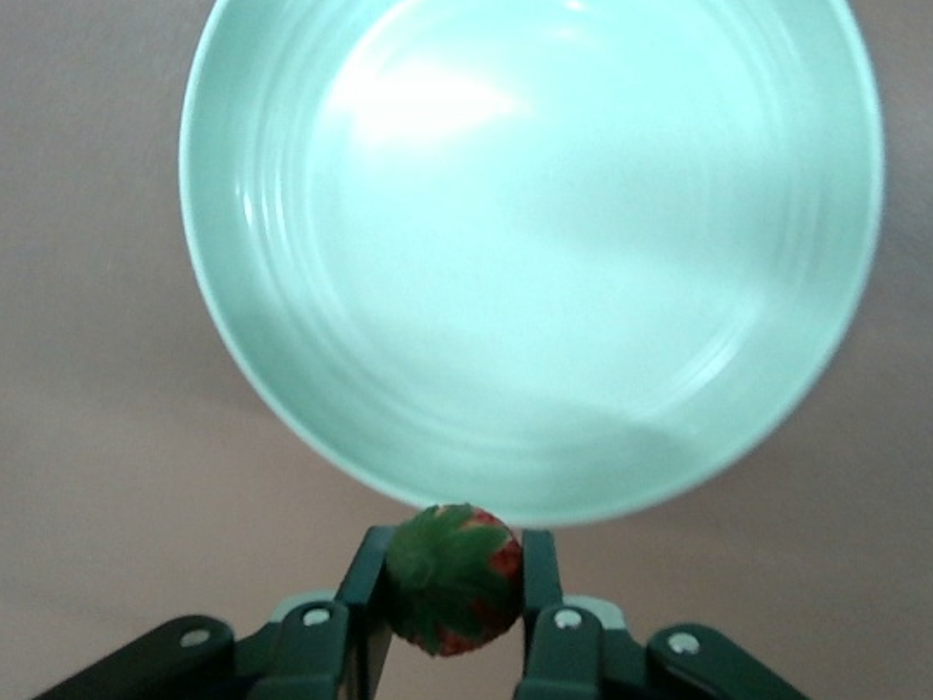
Side to side, the width of the small red green-capped strawberry is about 2.7 centimeters.
The scene depth at the small red green-capped strawberry is 13.2 centimeters.
